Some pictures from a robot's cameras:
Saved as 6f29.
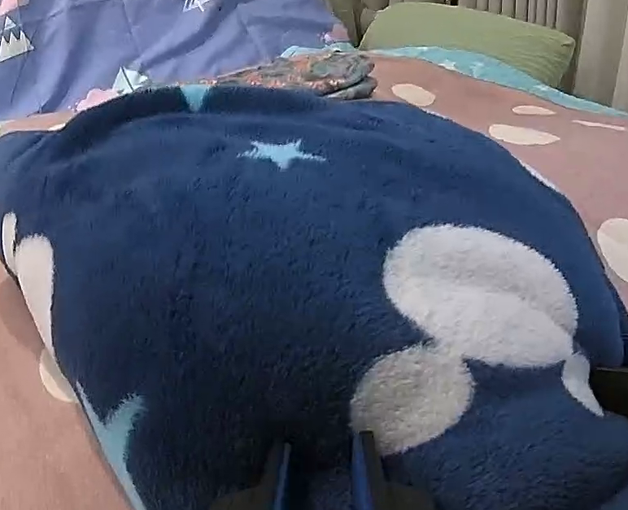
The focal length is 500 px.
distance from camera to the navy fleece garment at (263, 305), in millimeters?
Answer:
127 millimetres
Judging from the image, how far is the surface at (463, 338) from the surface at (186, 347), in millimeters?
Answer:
72 millimetres
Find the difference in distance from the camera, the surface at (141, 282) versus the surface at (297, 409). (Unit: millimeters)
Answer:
23 millimetres
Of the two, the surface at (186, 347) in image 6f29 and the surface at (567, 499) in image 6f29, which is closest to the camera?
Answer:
The surface at (567, 499) in image 6f29
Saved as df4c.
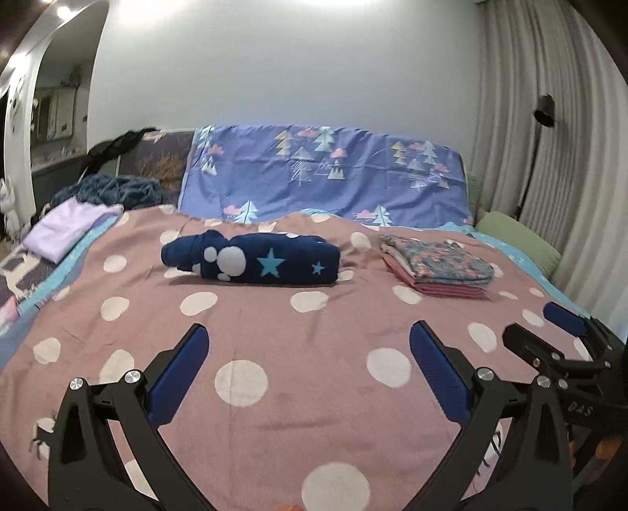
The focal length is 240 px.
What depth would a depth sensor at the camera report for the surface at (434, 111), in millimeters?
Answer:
1189 millimetres
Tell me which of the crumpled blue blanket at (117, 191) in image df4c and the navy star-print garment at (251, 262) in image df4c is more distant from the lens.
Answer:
The crumpled blue blanket
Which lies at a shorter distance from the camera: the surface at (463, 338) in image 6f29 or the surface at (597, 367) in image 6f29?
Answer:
The surface at (463, 338) in image 6f29
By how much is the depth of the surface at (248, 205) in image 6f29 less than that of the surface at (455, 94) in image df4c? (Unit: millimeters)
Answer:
990 millimetres
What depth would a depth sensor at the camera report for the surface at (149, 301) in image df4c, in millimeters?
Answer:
394 millimetres
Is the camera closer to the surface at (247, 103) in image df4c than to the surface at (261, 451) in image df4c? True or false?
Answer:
False
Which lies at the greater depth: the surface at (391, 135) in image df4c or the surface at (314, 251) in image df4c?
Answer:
The surface at (391, 135) in image df4c
